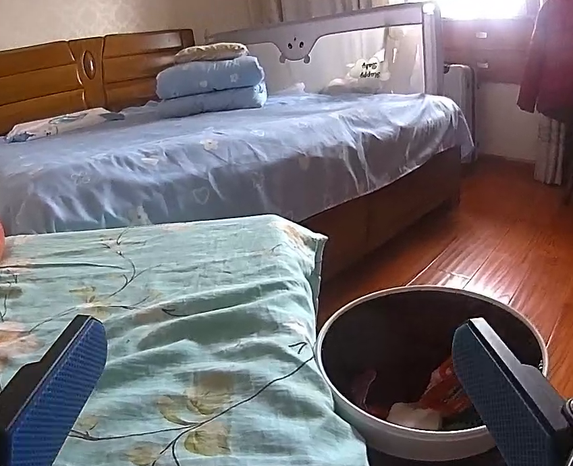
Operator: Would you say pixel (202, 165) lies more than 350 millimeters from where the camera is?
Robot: yes
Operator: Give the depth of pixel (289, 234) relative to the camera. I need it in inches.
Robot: approximately 21.8 inches
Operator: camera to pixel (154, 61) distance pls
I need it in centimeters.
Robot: approximately 277.0 centimeters
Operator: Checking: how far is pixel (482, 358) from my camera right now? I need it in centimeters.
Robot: approximately 9.5 centimeters
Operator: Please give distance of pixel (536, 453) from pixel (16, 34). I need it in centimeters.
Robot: approximately 299.0 centimeters
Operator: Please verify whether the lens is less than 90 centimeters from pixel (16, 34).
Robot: no
